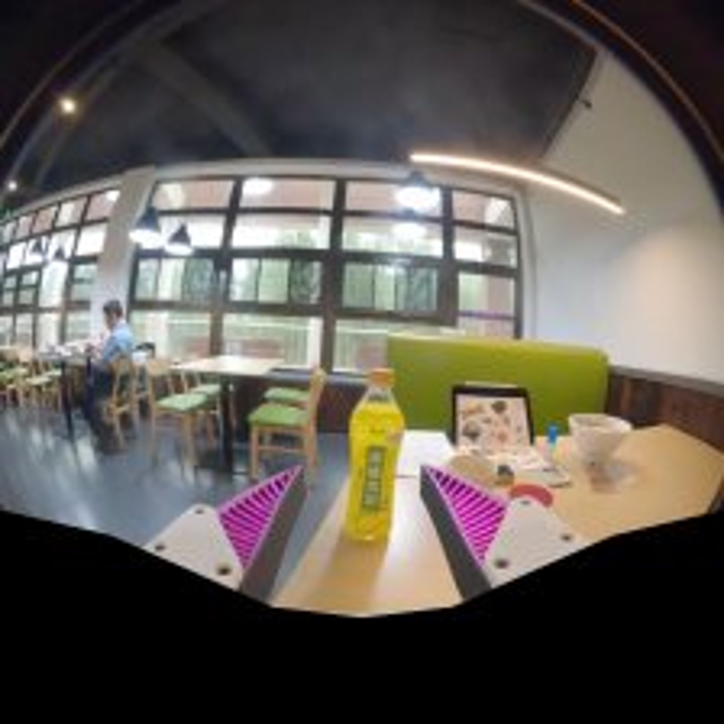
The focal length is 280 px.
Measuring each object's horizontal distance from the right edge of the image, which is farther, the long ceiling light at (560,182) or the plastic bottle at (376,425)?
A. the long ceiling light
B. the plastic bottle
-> B
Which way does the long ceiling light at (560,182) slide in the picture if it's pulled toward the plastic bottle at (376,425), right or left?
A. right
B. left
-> B
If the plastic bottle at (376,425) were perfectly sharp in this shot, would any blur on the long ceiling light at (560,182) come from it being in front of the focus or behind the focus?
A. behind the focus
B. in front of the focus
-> A
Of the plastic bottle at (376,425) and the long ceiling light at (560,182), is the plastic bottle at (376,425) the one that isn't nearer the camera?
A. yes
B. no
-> B
